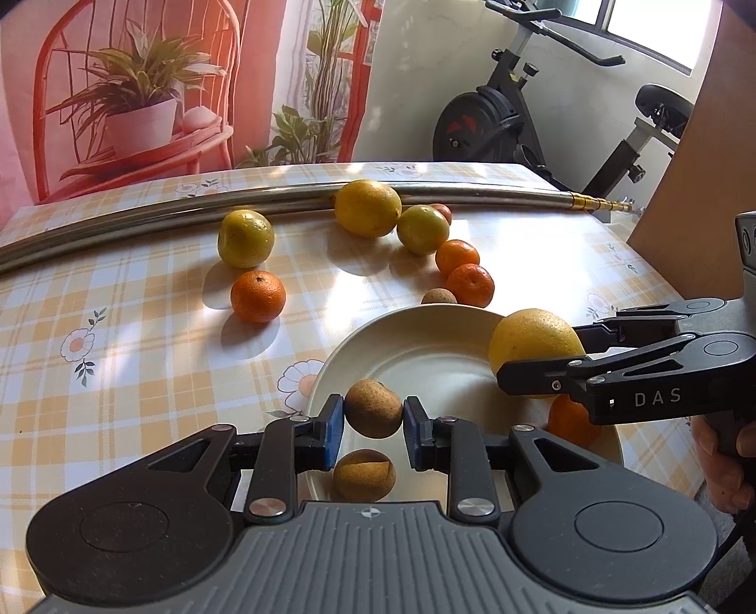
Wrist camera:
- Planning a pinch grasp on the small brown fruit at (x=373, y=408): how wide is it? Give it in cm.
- Close to 2.7 cm.
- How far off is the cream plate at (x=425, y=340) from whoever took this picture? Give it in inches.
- 9.3 in from the camera.
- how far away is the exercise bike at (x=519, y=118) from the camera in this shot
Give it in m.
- Looks like 0.992 m.
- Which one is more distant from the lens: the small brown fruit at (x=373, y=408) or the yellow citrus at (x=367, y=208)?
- It's the yellow citrus.
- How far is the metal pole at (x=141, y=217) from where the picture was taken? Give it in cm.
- Maybe 26.7 cm.
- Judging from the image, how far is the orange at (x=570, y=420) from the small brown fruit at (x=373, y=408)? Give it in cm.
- roughly 13.0 cm
